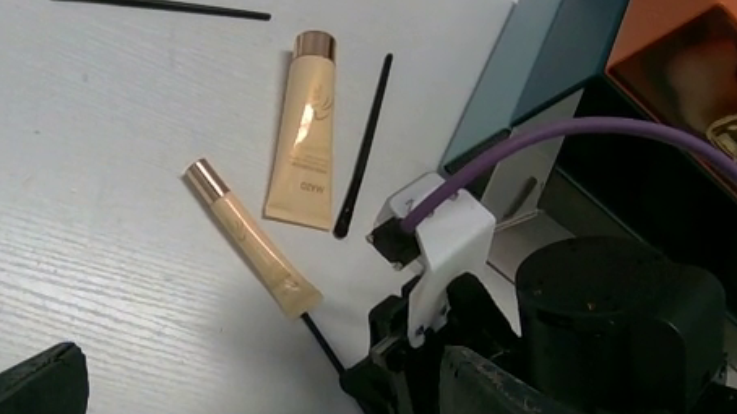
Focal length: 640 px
To end up at the slim black brush at [366, 146], should the tan stick at [252, 237] be nudged left or right? Answer: Right.
From the beige tube at [304, 129], is the gripper toward the right or left edge of the image? Answer: Left.
On screen, must the beige tube at [304, 129] move down or up to reach the tan stick at [252, 237]? Answer: Down.
in the photo, does the tan stick at [252, 237] have to go down or up to get to the slim black brush at [366, 146]? Answer: Up.
Would a 70 cm advance of the gripper push its fingertips past the spot where they're even with the beige tube at [304, 129]? Answer: Yes.
